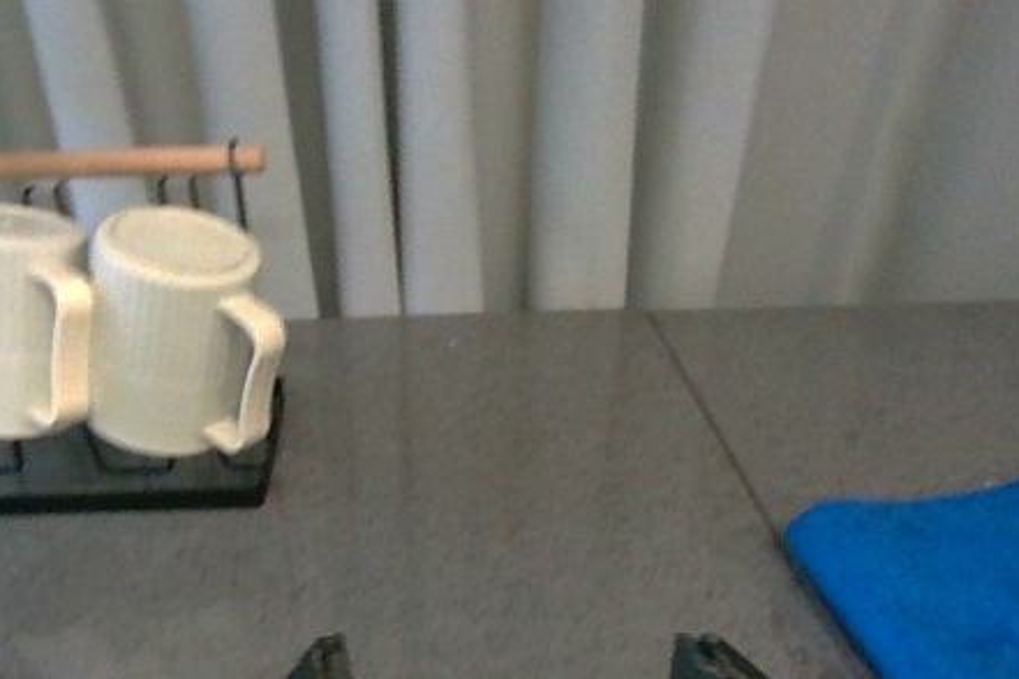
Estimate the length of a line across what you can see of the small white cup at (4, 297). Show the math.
Physical span ≈ 11.7 cm
Edge pixels: (4, 204), (4, 437)
Span in pixels = 437 - 204 = 233 px
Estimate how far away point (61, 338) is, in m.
0.416
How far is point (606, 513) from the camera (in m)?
0.491
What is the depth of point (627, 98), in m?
0.638
